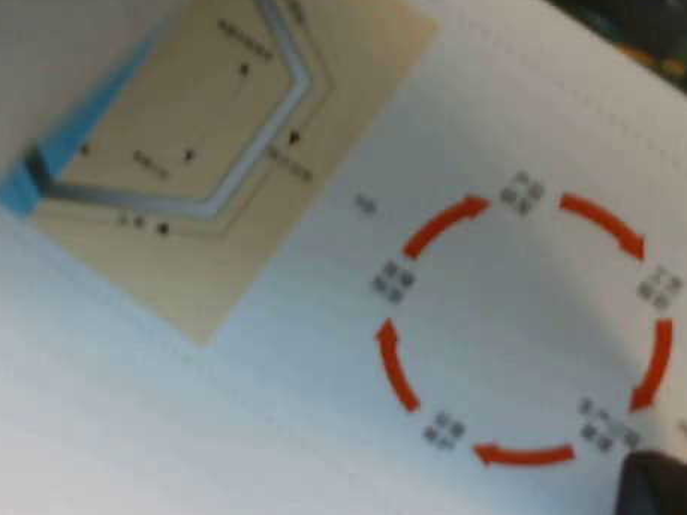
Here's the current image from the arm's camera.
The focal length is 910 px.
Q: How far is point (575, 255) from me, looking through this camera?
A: 144 mm
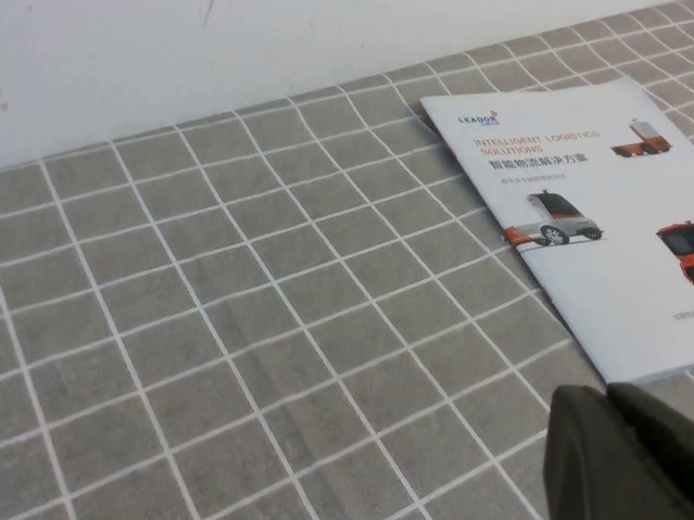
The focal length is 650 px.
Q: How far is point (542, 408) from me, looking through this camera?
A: 368 mm
